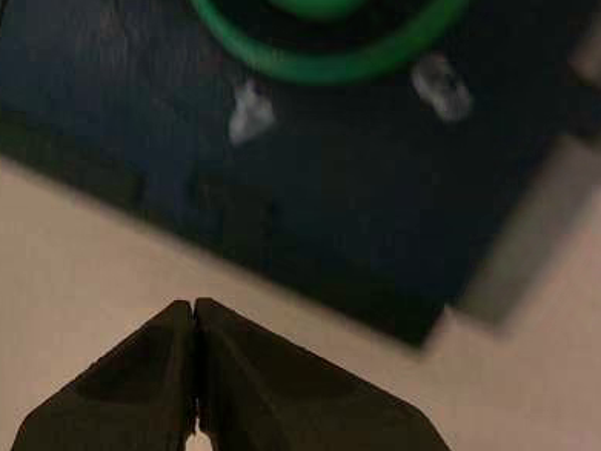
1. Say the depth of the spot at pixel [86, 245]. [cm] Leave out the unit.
21.7
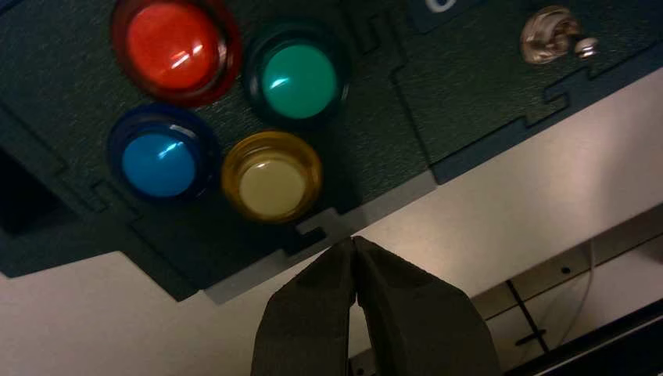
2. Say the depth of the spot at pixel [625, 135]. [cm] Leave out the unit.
24.5
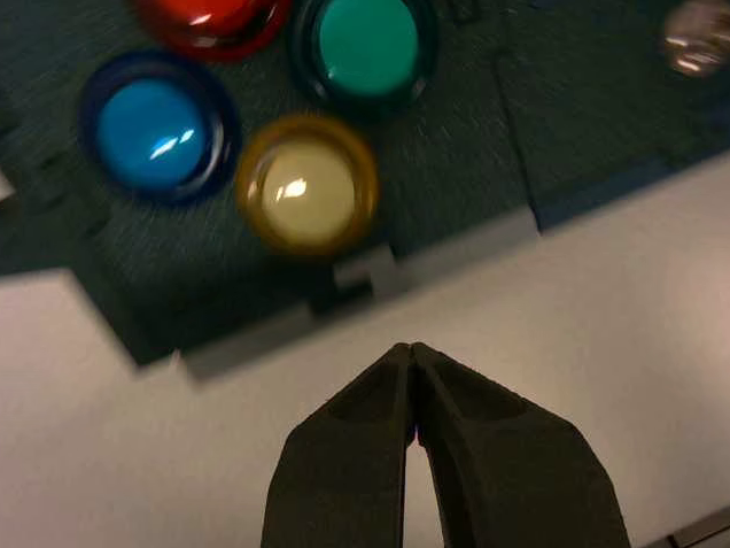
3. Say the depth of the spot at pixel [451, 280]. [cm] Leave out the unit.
23.5
